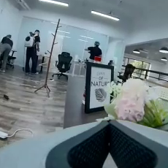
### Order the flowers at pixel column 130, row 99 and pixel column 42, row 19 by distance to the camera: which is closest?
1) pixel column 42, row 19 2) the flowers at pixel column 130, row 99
2

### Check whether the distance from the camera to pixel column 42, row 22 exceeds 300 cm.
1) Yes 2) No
1

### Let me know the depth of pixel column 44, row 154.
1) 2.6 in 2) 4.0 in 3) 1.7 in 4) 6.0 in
1

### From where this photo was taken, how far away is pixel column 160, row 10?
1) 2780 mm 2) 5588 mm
1

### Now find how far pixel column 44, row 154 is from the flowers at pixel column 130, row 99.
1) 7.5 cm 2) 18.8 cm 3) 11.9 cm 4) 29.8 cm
3

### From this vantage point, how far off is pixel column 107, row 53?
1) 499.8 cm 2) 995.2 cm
1

